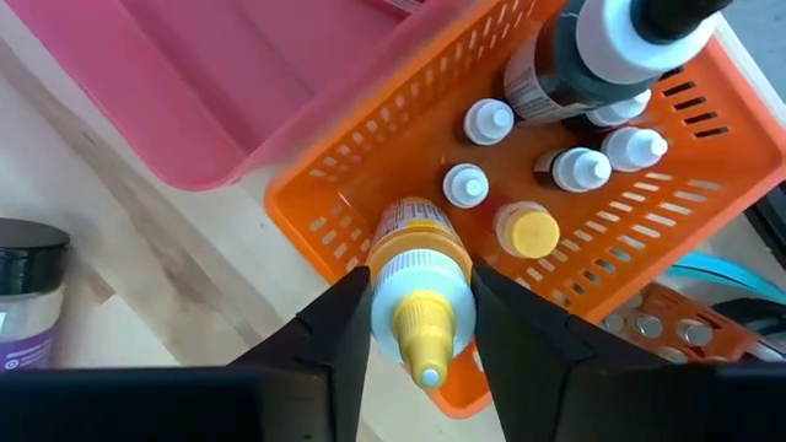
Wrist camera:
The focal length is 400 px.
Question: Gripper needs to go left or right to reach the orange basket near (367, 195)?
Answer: It's left for the orange basket near (367, 195).

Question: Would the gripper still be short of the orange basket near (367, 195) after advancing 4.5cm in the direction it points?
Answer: yes

